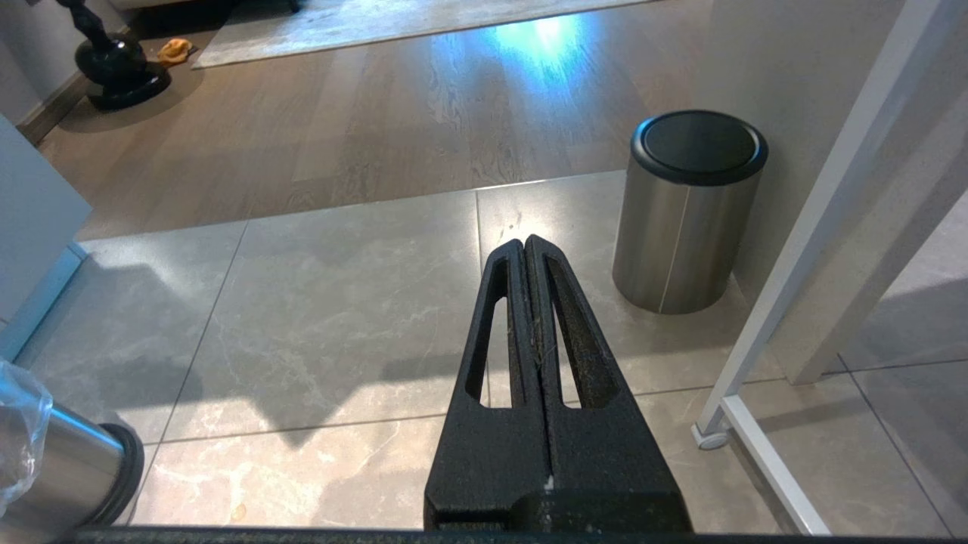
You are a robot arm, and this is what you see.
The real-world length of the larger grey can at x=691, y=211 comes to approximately 36.1 cm.
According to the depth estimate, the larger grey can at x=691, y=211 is 73.9 cm from the camera.
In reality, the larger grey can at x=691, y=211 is 20.4 cm wide.
